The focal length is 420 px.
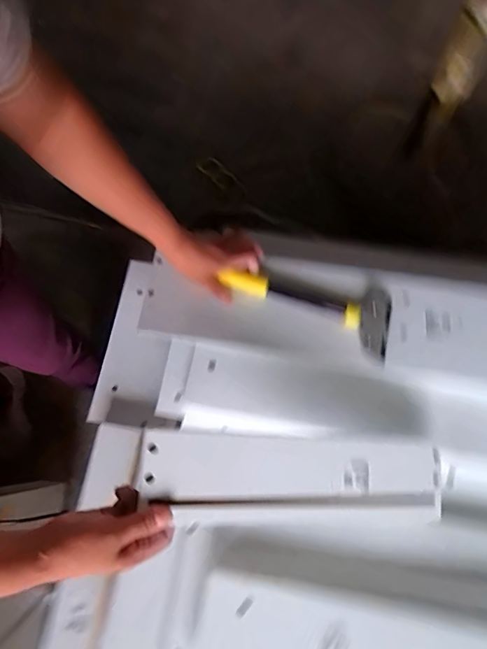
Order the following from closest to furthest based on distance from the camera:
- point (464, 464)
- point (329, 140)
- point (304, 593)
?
point (304, 593)
point (464, 464)
point (329, 140)

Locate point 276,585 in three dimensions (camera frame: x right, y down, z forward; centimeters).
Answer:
(4.3, 34.6, 55.8)

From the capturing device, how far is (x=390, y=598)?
556 millimetres

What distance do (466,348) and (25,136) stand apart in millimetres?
616

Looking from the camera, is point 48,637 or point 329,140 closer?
point 48,637

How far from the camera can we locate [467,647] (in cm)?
52.6

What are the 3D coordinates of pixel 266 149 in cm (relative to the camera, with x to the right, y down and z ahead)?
(9.1, -69.9, 167.4)

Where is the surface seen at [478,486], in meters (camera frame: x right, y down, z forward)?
(0.340, 0.235, 0.609)

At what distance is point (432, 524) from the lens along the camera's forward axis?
60.8 cm

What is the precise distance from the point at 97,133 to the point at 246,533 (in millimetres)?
554

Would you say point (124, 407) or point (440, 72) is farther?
point (440, 72)

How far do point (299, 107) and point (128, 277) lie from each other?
1.189 m

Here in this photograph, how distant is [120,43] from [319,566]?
6.540ft

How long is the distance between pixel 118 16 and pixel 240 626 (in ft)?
6.858

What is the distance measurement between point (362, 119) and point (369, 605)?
1512mm

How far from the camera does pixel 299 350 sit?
628mm

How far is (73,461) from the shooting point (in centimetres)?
110.5

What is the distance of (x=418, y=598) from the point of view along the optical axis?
55.5cm

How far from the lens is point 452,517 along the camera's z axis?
0.607 metres

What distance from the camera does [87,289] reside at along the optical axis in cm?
129.4

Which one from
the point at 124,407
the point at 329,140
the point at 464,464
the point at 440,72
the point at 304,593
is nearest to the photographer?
the point at 304,593

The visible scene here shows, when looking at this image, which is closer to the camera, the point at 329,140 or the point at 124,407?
the point at 124,407

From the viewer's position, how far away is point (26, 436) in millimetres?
1090
